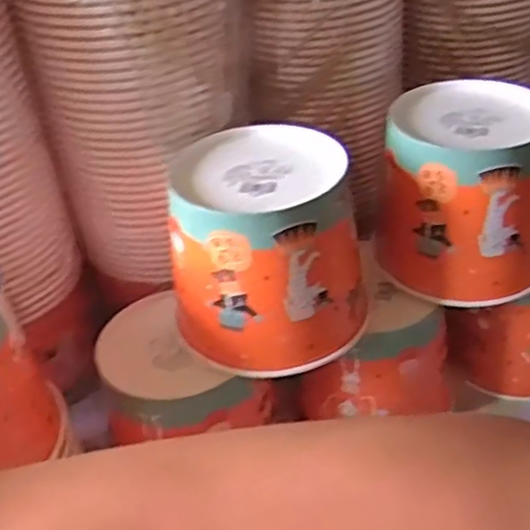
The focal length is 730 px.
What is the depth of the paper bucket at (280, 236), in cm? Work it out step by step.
Edge pixels: (268, 124), (268, 378)
Real size ~ 19.7 cm
Apparent size = 378 - 124 = 254 px
Distance = focal length * real size / apparent size = 730 * 19.7 / 254 = 56.6 cm
